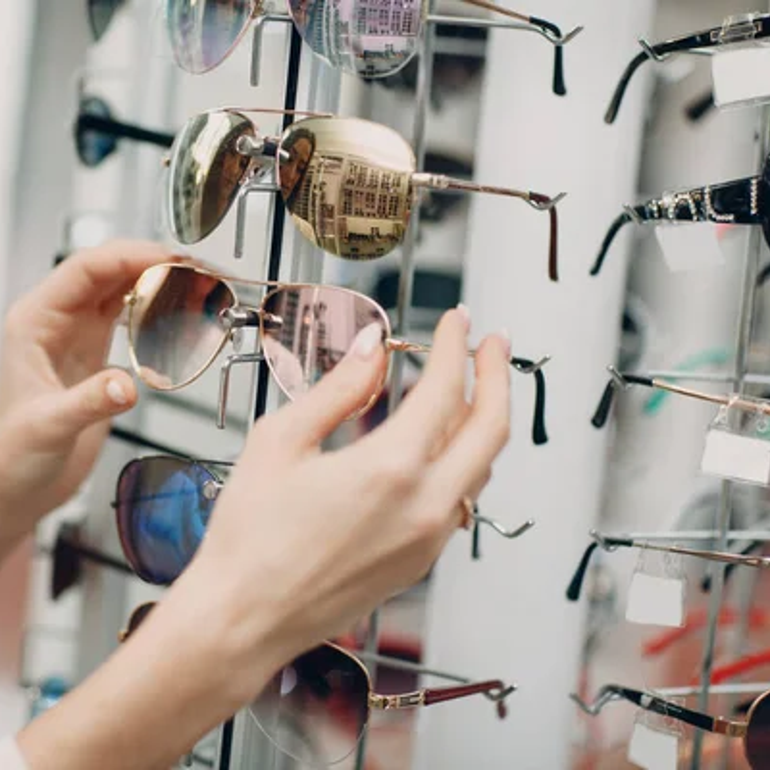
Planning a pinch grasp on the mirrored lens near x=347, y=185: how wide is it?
5.6 cm.
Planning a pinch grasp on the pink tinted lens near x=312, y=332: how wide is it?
5.0 cm.
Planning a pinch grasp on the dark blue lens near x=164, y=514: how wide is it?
5.8 cm.
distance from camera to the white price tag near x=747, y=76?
62.8 cm.
